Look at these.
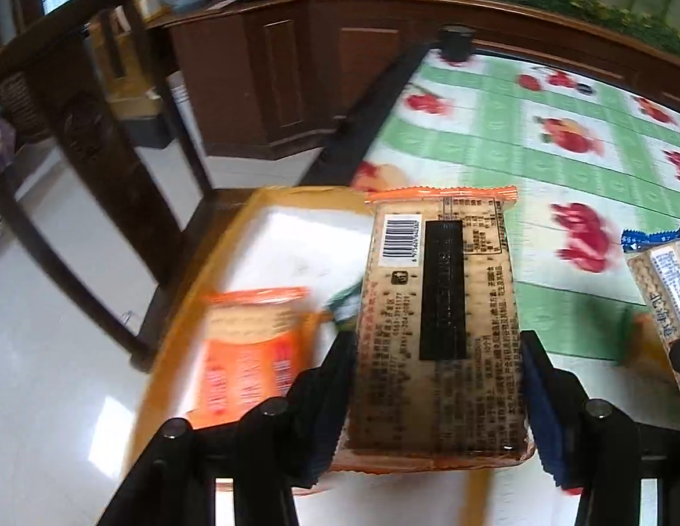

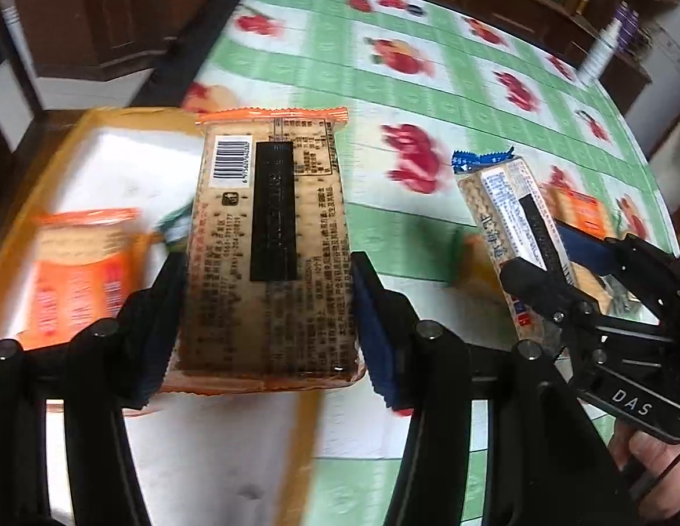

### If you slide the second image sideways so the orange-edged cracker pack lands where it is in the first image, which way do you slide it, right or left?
right

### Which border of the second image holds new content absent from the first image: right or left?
right

